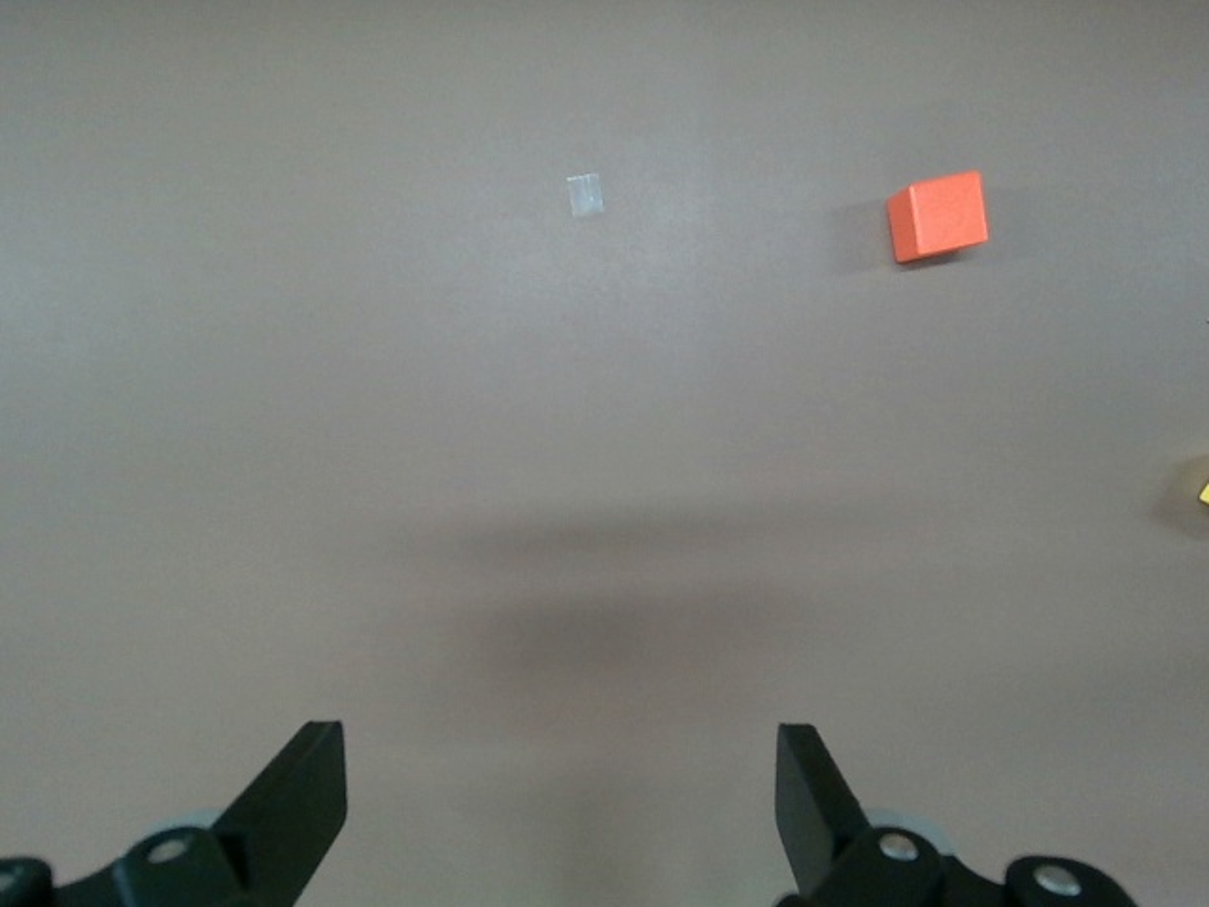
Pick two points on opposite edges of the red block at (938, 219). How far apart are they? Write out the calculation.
Real span ~ 4.9 cm
Edges: (930, 181), (946, 251)
Apparent span = sqrt((946 - 930)**2 + (251 - 181)**2) = 72 px
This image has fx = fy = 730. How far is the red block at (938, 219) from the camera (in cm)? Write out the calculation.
Depth = focal length * real span / apparent span = 730 * 4.9 / 72 = 49.7 cm
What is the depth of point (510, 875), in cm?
64.6
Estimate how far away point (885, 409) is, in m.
0.575
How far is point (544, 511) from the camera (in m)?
0.595
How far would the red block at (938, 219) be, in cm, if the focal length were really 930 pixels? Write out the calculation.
Depth = focal length * real span / apparent span = 930 * 4.9 / 72 = 63.3 cm
